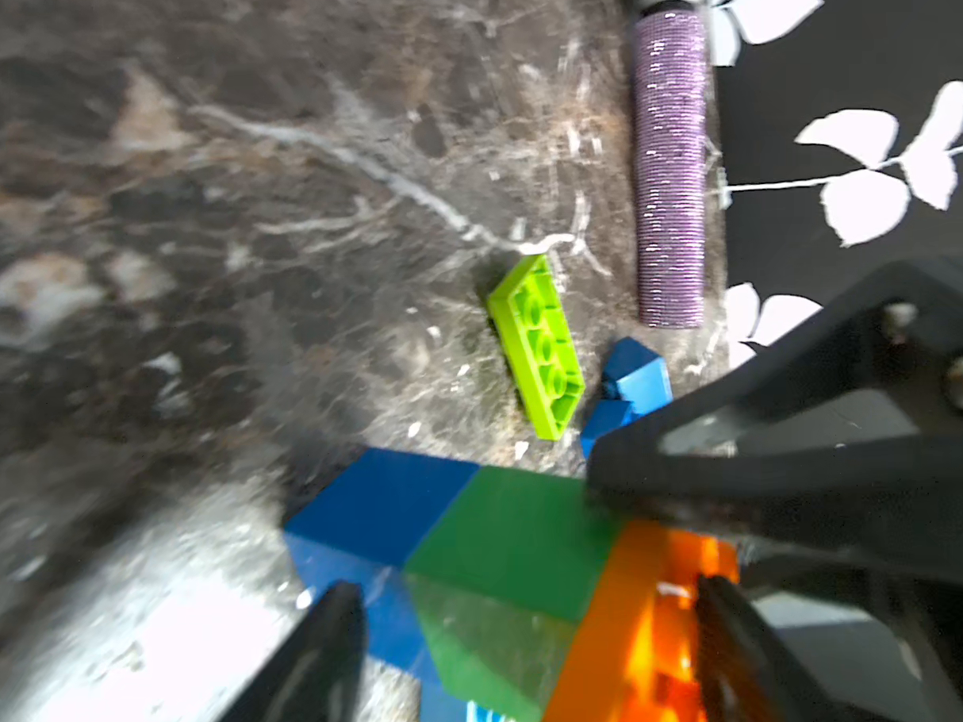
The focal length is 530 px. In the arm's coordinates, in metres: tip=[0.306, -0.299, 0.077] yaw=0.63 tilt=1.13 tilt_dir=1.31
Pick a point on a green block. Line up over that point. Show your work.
Green block: at (513, 544)
Spot straight below the gripper: (519, 599)
Offset right in the picture ~ 0.004 m
Offset up in the picture ~ 0.008 m
Picture right, in the arm's axes = (cos(yaw), sin(yaw)) = (cos(0.63), sin(0.63)) = (0.808, 0.589)
Picture up, in the arm's axes = (-sin(yaw), cos(yaw)) = (-0.589, 0.808)
Move = offset right * picture right + offset up * picture up = 0.004 * (0.808, 0.589) + 0.008 * (-0.589, 0.808) = (-0.001, 0.009) m
Goal = tip + move = (0.306, -0.299) + (-0.001, 0.009) = (0.305, -0.290) m
Length of the move = sqrt((-0.001)**2 + 0.009**2) = 0.009 m
Already lined up (within 0.02 m)? 0.009 < 0.02, so yes
